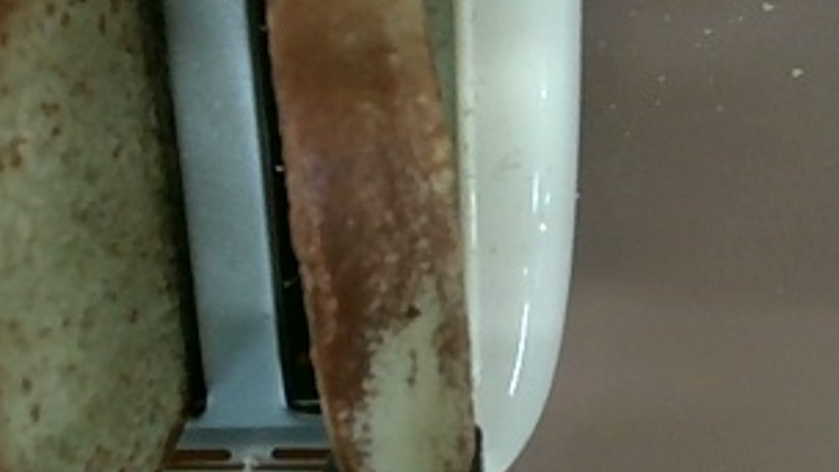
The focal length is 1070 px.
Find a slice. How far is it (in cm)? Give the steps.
Position in the image: (357, 84)
Endpoints: (288, 202), (455, 181)
Apparent span = √((455 - 288)² + (202 - 181)²) = 168 px
Actual span ≈ 1.8 cm
Depth = focal length · actual span / apparent span = 1070 · 1.8 / 168 = 11.5 cm
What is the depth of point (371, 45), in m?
0.120
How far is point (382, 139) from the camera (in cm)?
11.5
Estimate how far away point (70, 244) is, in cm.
15.6
